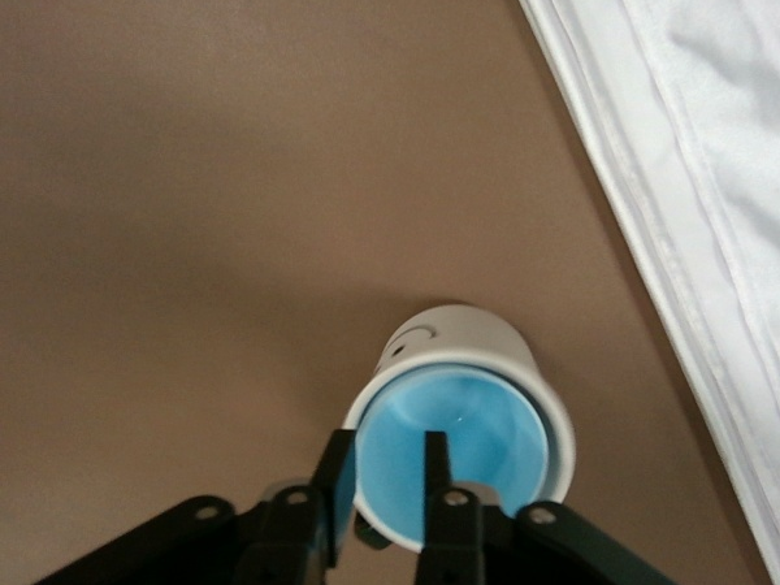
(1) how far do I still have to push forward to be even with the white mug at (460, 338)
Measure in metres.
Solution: 0.031 m
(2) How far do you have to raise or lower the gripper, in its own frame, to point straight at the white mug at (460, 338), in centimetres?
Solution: up by 3.9 cm
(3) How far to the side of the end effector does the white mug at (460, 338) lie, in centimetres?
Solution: right by 2.6 cm
